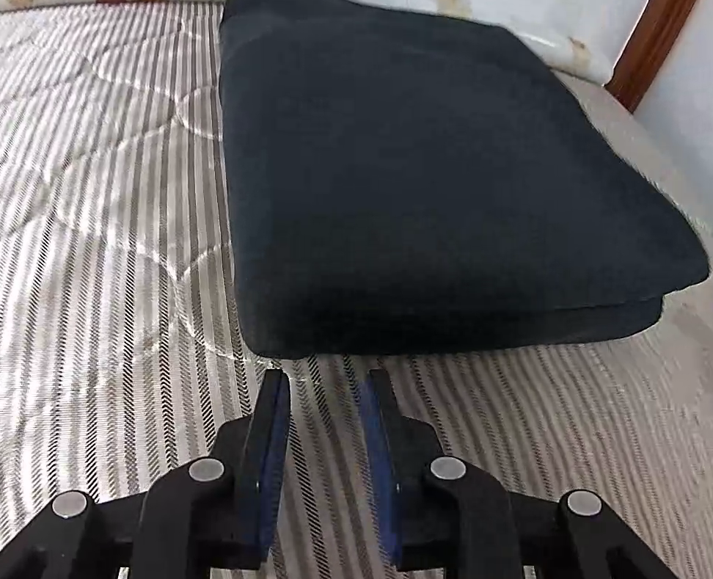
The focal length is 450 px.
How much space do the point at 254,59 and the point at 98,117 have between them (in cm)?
12.1

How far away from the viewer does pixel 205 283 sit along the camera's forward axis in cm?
21.4

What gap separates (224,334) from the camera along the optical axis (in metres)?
0.203

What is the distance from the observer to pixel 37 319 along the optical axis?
174 millimetres

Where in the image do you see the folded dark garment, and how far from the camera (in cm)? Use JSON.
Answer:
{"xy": [427, 170], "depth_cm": 19.4}

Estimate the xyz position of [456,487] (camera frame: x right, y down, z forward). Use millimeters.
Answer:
(18, 36, 75)

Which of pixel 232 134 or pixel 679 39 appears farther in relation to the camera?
pixel 679 39

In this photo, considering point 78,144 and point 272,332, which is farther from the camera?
point 78,144

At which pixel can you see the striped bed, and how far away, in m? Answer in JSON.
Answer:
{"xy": [3, 273], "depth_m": 0.180}

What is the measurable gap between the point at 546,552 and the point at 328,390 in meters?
0.142

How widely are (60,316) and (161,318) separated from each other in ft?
0.167

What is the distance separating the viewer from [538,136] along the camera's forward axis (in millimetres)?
229

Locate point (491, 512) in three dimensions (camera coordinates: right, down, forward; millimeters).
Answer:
(23, 38, 68)

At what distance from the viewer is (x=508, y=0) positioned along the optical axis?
20.81 inches

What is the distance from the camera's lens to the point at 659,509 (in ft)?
0.745

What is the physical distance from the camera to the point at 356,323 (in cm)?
16.9

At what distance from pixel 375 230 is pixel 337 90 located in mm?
98

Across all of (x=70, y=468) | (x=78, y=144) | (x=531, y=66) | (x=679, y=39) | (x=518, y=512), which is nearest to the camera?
(x=518, y=512)

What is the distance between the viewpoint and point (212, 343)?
19.8cm
